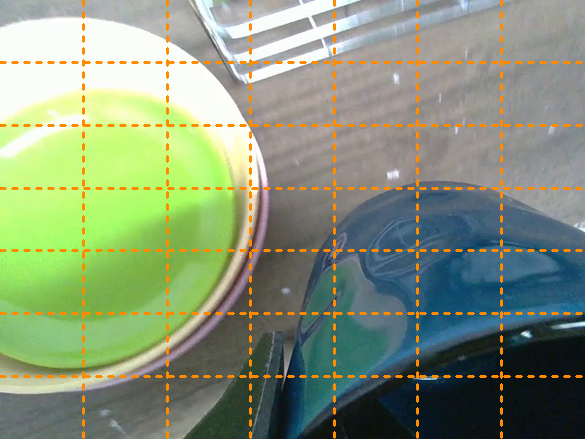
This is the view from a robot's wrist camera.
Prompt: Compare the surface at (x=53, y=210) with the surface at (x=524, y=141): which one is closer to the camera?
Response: The surface at (x=53, y=210).

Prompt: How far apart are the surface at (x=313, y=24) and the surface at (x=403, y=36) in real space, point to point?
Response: 7.1 cm.

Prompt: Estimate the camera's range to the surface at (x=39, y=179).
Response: 19.7 cm.

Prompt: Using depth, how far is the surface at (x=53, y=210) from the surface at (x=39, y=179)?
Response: 1.9 cm.

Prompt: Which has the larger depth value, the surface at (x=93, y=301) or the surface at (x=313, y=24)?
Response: The surface at (x=313, y=24).

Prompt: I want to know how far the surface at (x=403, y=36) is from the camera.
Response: 27.6 cm.

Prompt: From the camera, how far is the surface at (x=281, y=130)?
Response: 25.0 cm.

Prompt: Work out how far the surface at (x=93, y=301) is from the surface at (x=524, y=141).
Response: 29.7 cm.

